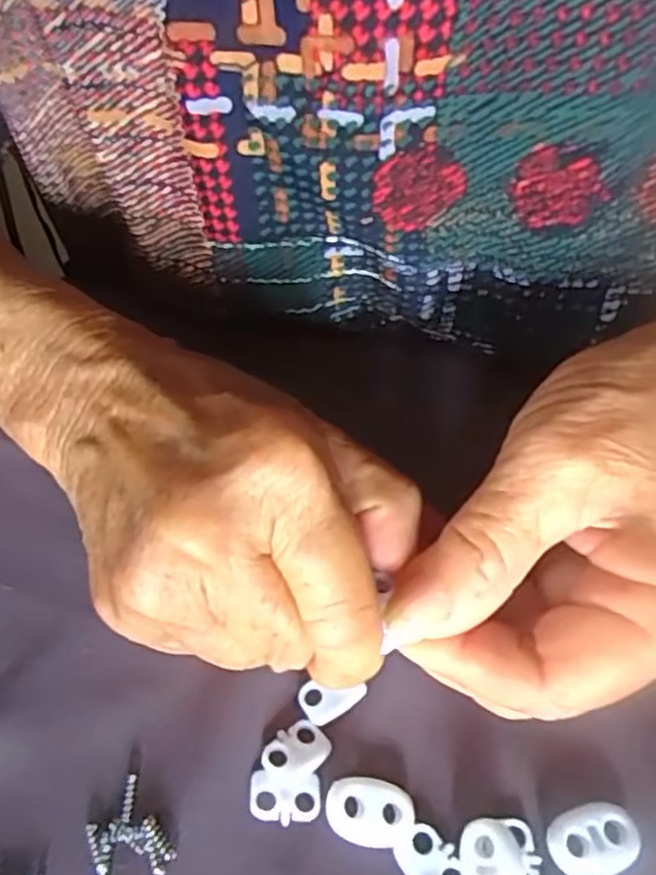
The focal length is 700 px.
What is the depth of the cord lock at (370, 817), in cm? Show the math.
Opposite edges: (325, 811), (415, 812)
Physical span ≈ 2.3 cm
Apparent span = sqrt((415 - 325)^2 + (812 - 811)^2) = 90 px
Distance from the camera = focal length * physical span / apparent span = 700 * 2.3 / 90 = 17.9 cm
